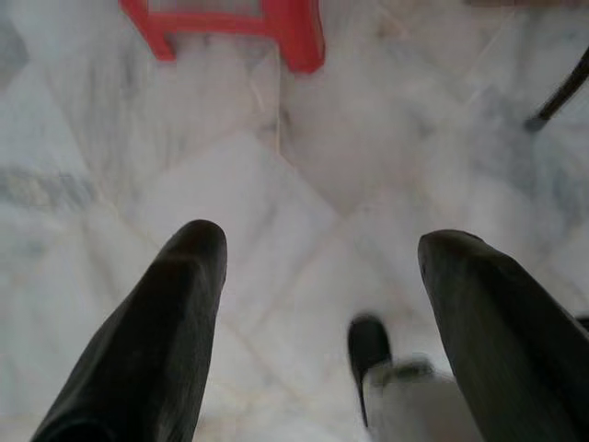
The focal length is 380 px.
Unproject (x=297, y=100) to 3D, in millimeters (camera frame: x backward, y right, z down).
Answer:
(-679, 2, -216)

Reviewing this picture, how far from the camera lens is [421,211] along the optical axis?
63.4cm

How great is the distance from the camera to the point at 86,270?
2.318ft

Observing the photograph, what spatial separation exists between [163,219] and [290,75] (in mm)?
356

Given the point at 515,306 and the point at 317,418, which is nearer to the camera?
the point at 515,306

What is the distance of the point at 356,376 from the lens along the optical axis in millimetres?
539

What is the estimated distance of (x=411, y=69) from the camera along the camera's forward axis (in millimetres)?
660

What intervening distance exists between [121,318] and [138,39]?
0.833m

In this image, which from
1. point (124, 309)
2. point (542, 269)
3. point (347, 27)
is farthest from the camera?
point (347, 27)

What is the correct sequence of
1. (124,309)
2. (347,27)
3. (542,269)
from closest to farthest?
(124,309) → (542,269) → (347,27)

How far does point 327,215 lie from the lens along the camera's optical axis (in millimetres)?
652

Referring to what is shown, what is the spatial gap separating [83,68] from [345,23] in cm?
53.9

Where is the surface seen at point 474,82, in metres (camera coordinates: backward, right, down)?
(-0.645, 0.311, -0.239)

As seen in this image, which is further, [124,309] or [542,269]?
[542,269]

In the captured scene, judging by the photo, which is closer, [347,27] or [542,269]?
[542,269]

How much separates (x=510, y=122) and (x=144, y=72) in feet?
2.242

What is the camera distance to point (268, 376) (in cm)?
63.8

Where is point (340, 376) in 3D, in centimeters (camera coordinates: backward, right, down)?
(-62.2, 7.3, 26.3)

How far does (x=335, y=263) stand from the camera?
0.642m

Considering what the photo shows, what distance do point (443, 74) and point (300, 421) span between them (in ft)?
2.129

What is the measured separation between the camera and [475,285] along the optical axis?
74 millimetres

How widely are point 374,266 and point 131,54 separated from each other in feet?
2.064

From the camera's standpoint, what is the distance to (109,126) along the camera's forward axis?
0.730 m
